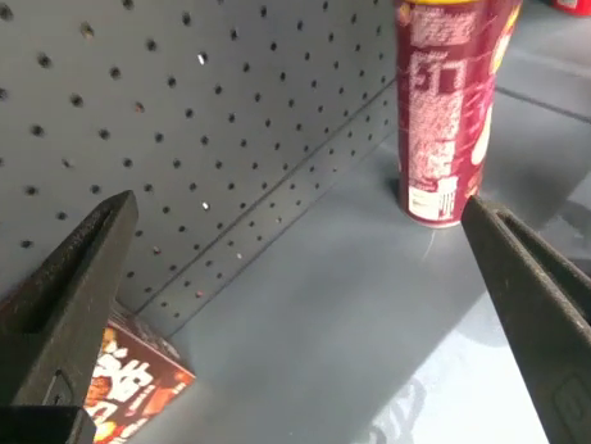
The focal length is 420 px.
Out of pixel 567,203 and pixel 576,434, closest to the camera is pixel 576,434.
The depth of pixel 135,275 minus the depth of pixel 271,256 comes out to -3.4 inches.
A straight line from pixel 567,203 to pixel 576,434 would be 13.0 inches long.
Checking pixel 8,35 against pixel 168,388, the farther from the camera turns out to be pixel 168,388.
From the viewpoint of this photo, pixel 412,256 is 14.1 inches away.
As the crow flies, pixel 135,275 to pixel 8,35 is 6.7 inches.
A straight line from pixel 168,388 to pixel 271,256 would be 5.6 inches long.
